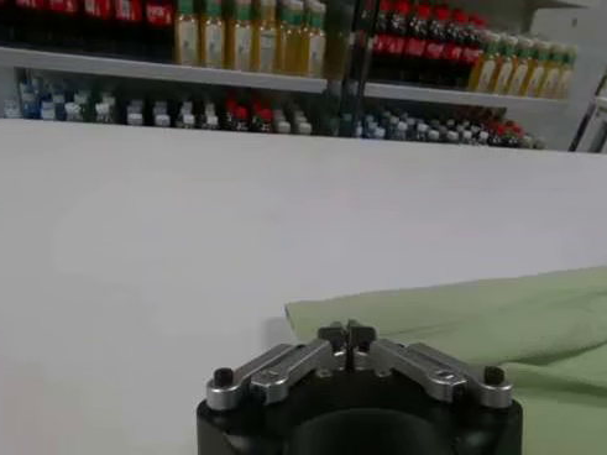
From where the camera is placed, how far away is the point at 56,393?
0.697 ft

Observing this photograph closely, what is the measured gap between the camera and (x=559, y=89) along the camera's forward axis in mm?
1484

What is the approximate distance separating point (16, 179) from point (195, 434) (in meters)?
0.303

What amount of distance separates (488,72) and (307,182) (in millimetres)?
1222

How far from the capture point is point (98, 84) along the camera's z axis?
127.9 centimetres

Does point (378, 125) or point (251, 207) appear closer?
point (251, 207)

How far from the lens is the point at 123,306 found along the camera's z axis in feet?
0.881

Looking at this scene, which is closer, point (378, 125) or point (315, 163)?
point (315, 163)

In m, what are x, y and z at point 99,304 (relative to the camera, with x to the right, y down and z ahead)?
(-0.131, 0.050, 0.267)

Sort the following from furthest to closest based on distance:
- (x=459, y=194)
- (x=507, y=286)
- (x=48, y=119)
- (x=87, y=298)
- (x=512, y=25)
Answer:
1. (x=512, y=25)
2. (x=48, y=119)
3. (x=459, y=194)
4. (x=507, y=286)
5. (x=87, y=298)

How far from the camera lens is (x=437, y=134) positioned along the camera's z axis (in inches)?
56.60

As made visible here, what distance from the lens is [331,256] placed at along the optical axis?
1.133 feet

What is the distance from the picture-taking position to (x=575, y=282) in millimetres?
358

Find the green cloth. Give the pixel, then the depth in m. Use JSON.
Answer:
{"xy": [569, 322], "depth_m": 0.302}

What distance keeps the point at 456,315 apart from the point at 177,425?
20.3 cm

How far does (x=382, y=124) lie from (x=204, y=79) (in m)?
0.655

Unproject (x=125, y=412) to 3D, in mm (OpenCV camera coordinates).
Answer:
(-90, 94, 209)

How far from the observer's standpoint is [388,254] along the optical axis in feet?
1.177
